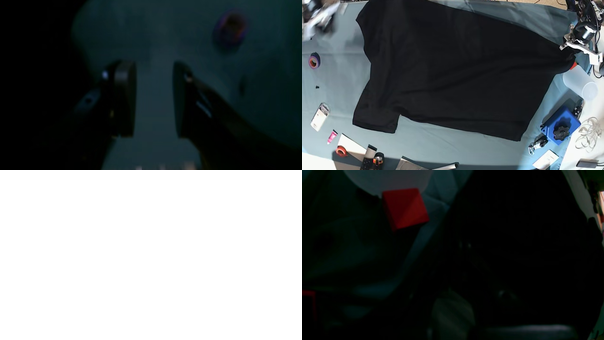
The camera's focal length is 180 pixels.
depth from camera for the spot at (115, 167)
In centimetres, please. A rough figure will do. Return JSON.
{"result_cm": 25}
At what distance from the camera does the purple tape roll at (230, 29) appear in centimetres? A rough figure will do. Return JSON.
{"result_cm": 30}
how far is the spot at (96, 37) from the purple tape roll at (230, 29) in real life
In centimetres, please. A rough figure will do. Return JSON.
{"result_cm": 22}
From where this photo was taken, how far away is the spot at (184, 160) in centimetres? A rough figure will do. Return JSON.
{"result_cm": 26}
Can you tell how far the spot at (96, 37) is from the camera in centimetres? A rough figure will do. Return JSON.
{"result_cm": 28}
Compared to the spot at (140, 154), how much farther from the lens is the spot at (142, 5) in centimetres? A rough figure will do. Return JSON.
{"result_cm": 4}
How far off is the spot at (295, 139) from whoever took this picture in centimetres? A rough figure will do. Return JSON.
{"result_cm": 29}
